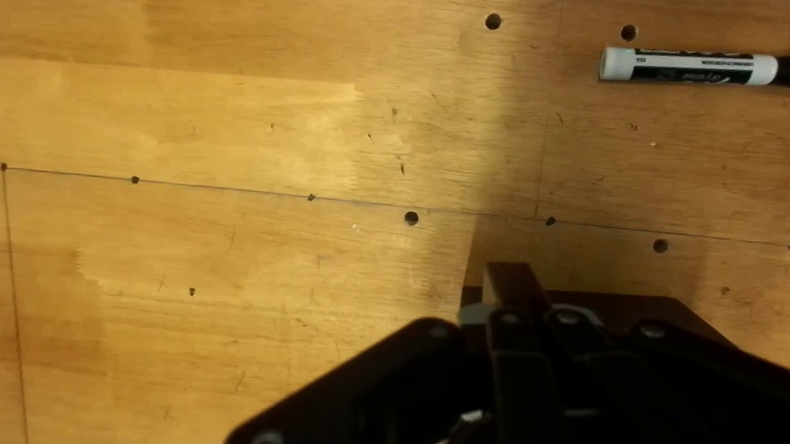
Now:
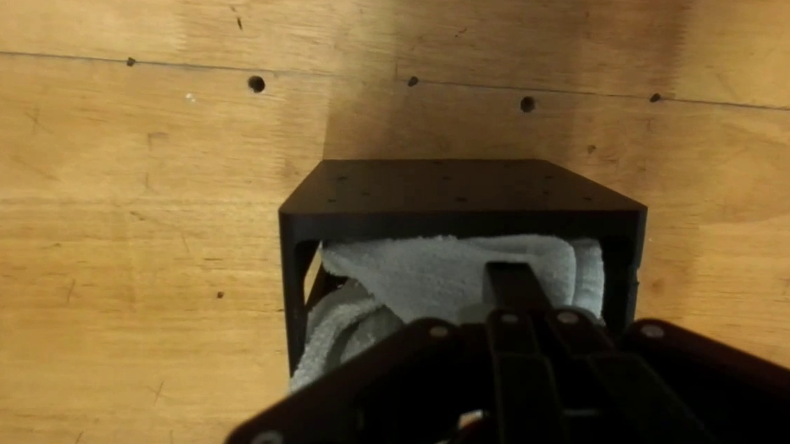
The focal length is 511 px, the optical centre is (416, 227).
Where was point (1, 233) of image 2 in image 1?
[193, 328]
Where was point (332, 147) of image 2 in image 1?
[472, 274]
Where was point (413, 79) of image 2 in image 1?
[551, 219]
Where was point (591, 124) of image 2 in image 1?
[726, 267]
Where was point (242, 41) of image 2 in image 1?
[403, 183]
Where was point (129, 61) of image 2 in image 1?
[310, 197]
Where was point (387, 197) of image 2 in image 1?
hidden
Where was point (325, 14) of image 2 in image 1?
[476, 163]
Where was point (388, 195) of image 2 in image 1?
hidden
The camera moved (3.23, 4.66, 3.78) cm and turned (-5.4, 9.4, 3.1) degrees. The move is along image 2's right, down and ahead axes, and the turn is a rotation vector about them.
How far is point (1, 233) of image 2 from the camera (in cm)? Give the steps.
Match in image 1: (193, 328)
Lens distortion: small
With the camera's turn undone = (193, 328) rotated by (5.4, -9.4, -3.1) degrees = (94, 301)
Disparity in x = 94 - 1 = 93 px
Pixels from centre = 94 - 416 = -322 px
Depth = (focal length * move right - pixels from centre * move ahead) / disparity = (511 * 3.23 - (-322) * 3.78) / 93 = (1650.53 - (-1217.16)) / 93 = 2867.69 / 93 = 30.8 cm
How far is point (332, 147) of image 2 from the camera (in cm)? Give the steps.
Match in image 1: (472, 274)
Lens distortion: small
With the camera's turn undone = (472, 274) rotated by (5.4, -9.4, -3.1) degrees = (389, 225)
Disparity in y = 225 - 147 = 78 px
Pixels from centre = 225 - 227 = -2 px
Depth = (focal length * move down - pixels from centre * move ahead) / disparity = (511 * 4.66 - (-2) * 3.78) / 78 = (2381.26 - (-7.56)) / 78 = 2388.82 / 78 = 30.6 cm
